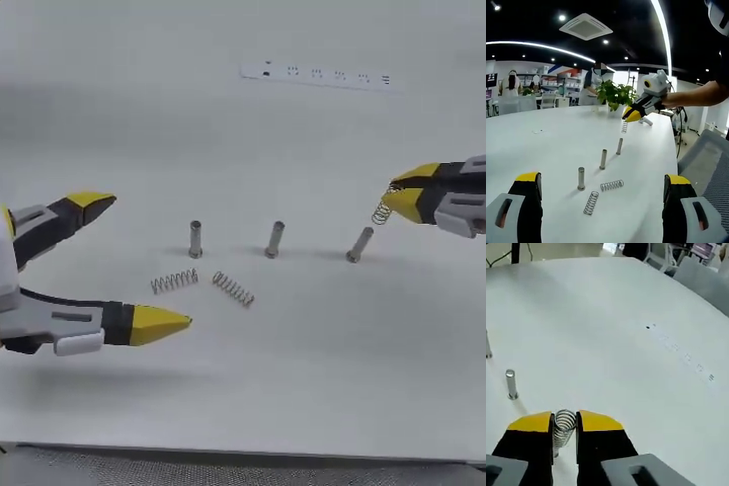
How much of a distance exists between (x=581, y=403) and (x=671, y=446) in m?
0.163

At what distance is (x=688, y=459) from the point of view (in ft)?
0.855

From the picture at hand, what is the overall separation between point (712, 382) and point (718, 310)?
615 mm

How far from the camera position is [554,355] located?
320 mm

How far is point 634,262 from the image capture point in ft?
3.069

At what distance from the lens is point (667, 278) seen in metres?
0.904

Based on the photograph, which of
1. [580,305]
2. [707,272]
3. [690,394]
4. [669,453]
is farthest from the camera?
[707,272]

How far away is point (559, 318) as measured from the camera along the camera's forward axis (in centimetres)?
39.3

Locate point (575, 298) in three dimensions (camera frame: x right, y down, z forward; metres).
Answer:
(-0.082, -0.177, 0.472)

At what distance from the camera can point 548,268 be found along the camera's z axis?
567 mm

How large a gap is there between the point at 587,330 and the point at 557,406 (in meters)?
0.197

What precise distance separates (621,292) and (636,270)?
1.101 feet

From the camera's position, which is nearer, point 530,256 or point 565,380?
point 565,380

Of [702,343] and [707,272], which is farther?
[707,272]

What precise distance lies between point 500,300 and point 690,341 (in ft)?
1.739

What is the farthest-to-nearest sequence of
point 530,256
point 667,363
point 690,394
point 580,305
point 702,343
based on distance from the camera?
point 530,256 > point 702,343 > point 580,305 > point 667,363 > point 690,394

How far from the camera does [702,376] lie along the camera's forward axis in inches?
16.23

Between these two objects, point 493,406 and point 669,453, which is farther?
point 669,453

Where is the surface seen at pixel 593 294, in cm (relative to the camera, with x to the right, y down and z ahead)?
(-3.5, -20.5, 51.8)

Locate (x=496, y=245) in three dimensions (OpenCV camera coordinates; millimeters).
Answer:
(-2085, -2339, 2607)

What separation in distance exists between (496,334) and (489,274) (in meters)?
0.303

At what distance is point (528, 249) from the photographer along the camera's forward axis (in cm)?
279.8

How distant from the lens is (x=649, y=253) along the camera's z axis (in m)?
2.430
